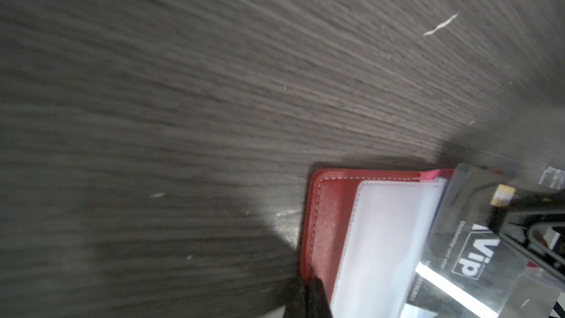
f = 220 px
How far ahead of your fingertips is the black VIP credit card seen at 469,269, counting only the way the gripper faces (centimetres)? 2.2 centimetres
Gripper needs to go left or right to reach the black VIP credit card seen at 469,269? right
